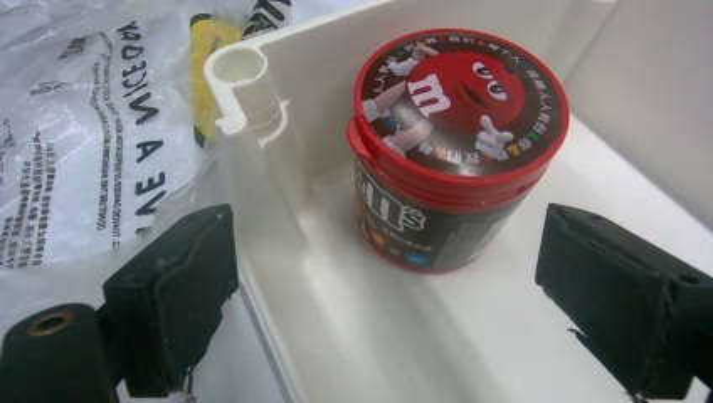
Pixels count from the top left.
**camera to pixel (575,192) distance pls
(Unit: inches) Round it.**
7

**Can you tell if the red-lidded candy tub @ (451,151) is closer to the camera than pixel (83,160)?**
Yes.

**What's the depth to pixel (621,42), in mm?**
172

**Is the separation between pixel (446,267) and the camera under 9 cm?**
No.

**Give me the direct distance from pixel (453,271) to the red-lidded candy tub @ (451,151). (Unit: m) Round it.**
0.07

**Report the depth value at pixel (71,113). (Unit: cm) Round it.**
19

